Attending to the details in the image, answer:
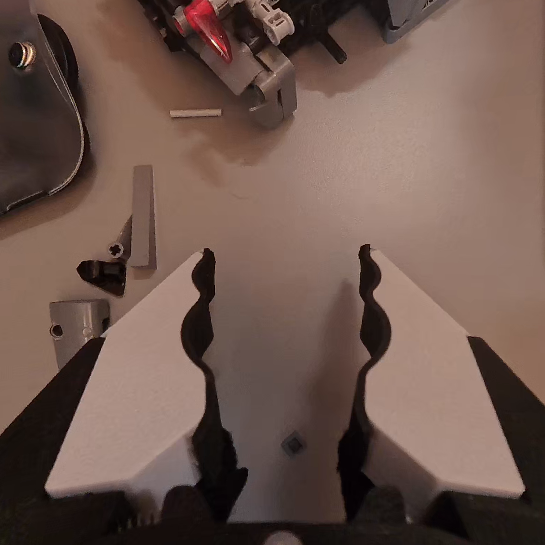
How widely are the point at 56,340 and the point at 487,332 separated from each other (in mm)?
184

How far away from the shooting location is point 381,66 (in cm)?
18.4

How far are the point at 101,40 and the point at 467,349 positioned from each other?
211 millimetres

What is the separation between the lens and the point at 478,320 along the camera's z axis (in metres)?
0.16

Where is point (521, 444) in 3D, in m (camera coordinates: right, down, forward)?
(0.044, 0.030, 0.065)

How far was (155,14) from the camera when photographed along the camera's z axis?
0.562 feet

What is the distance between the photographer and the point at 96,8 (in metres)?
0.20

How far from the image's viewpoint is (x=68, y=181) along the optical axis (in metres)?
0.17

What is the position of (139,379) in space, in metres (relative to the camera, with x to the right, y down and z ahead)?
(-0.027, 0.022, 0.080)

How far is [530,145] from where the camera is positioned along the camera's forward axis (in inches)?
6.85

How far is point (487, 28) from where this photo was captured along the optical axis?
0.18m

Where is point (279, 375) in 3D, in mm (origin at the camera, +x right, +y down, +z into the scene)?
(3, 46, 167)

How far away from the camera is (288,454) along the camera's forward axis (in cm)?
16.1

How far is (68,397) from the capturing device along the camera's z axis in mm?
76
